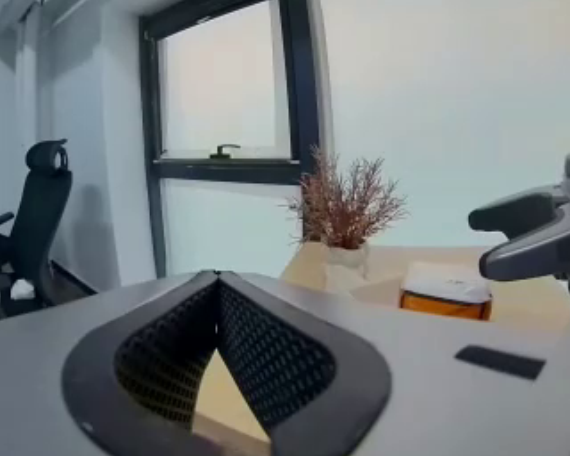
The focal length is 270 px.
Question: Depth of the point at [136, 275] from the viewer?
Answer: around 1429 millimetres

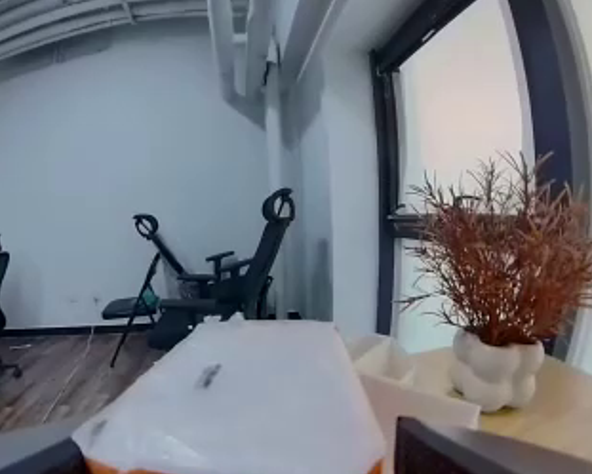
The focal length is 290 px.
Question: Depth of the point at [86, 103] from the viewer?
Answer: around 2117 millimetres

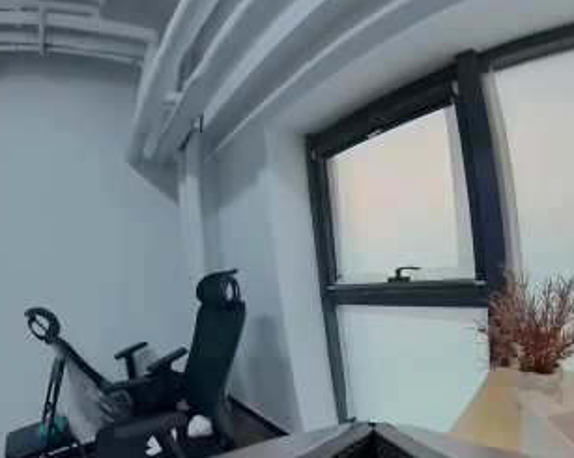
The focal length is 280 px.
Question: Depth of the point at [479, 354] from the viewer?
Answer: around 849 millimetres

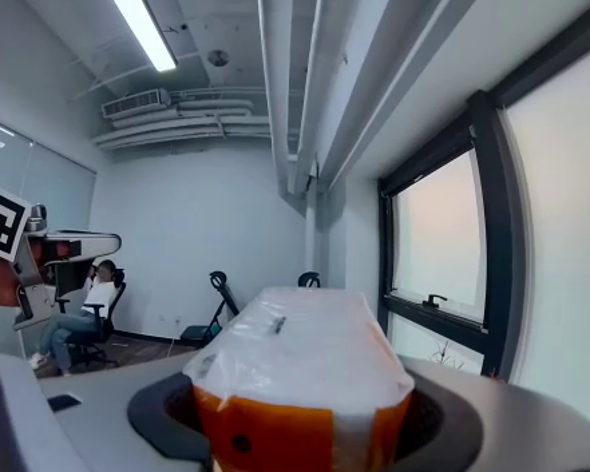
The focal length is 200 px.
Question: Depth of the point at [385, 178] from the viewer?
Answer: around 1370 millimetres

